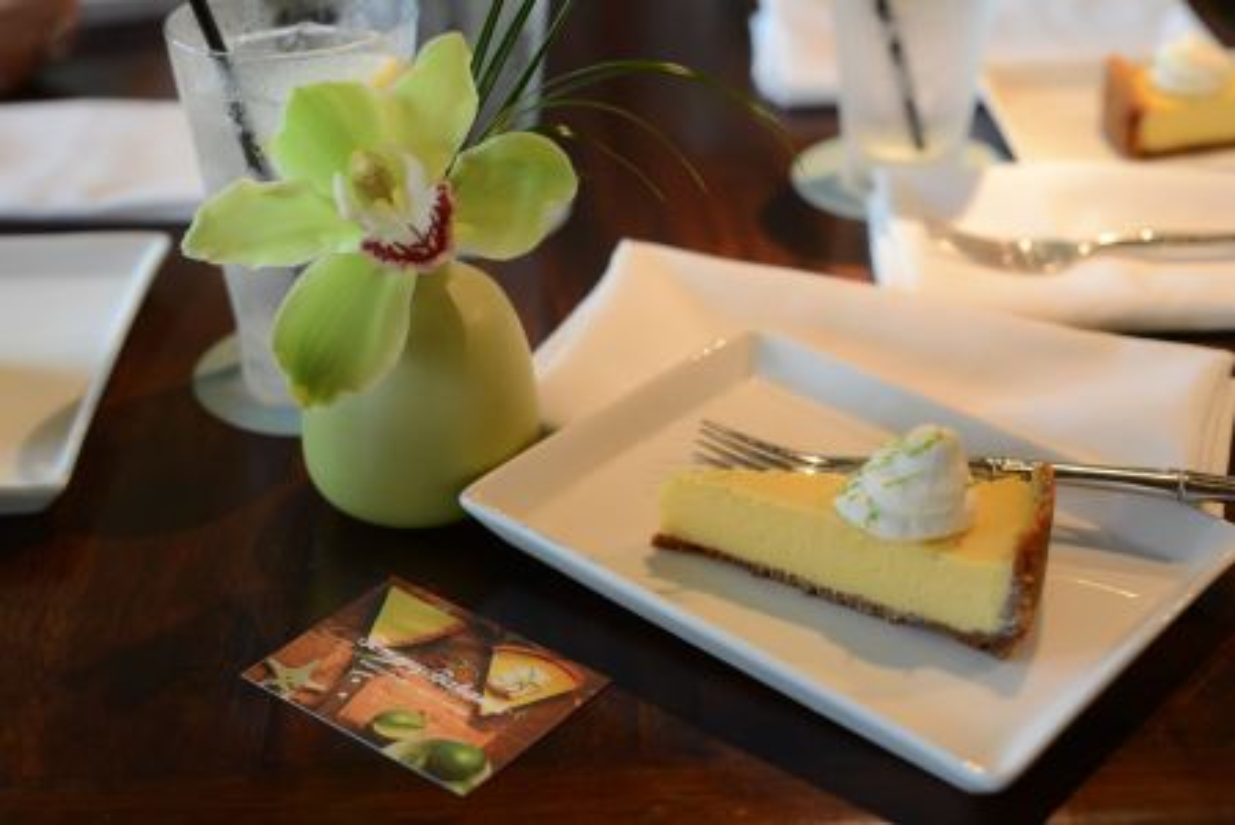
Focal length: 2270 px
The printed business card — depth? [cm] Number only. 61.2
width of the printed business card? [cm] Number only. 4.6
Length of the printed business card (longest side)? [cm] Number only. 9.0
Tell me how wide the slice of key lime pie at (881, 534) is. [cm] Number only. 4.8
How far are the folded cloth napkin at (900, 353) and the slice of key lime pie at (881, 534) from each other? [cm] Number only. 15.1
